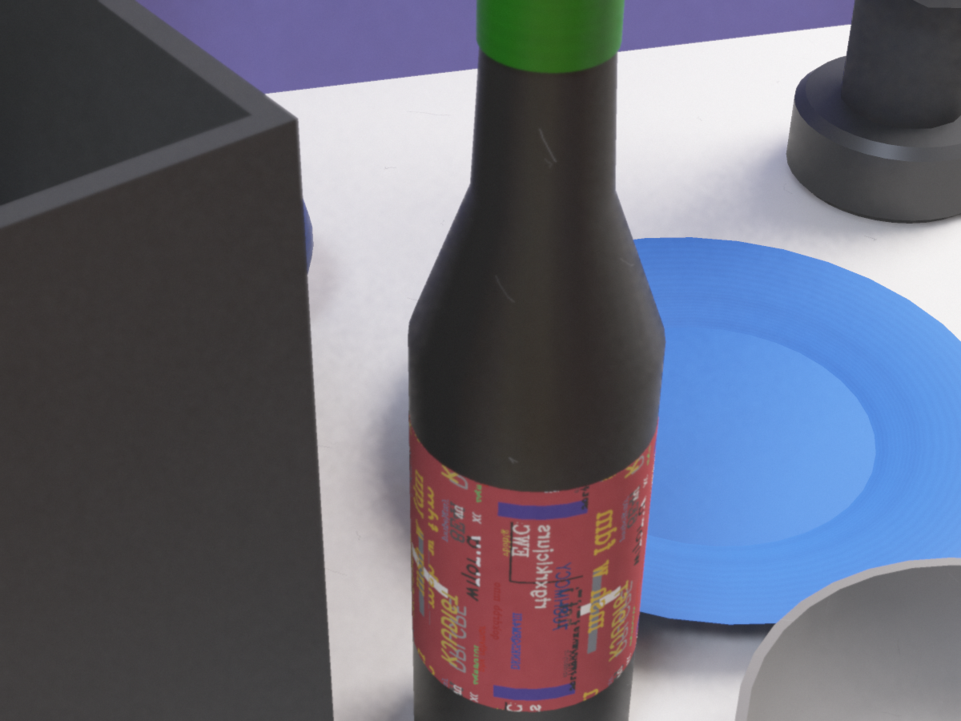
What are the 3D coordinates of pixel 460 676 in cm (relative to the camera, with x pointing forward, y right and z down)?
(44.1, -0.5, 8.0)

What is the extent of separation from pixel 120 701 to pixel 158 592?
0.091 ft

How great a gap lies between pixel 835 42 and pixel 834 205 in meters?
0.145

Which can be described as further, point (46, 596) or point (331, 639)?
point (331, 639)

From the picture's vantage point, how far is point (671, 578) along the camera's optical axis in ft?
1.705

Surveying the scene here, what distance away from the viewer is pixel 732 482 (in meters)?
0.565

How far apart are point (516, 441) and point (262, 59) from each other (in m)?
0.542

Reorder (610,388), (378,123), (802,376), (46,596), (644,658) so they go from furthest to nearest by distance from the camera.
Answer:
(378,123) → (802,376) → (644,658) → (610,388) → (46,596)

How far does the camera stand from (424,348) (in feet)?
1.289

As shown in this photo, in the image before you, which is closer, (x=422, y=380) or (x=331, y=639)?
(x=422, y=380)

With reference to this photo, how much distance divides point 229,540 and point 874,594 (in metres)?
0.209

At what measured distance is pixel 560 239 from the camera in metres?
0.369

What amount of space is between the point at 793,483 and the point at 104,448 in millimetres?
293

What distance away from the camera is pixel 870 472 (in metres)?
0.570

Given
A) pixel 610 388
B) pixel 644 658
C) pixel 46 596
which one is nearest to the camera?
pixel 46 596

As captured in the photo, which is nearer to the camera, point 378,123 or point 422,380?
point 422,380

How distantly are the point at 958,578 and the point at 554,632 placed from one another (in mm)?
137

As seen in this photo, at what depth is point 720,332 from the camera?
628 mm

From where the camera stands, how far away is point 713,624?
52.1 cm

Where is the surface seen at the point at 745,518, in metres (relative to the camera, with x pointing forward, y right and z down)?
(0.552, 0.084, 0.050)

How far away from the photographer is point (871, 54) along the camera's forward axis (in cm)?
67.4

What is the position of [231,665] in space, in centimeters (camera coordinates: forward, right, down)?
(38.7, -5.5, 6.8)

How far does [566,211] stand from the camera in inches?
14.43
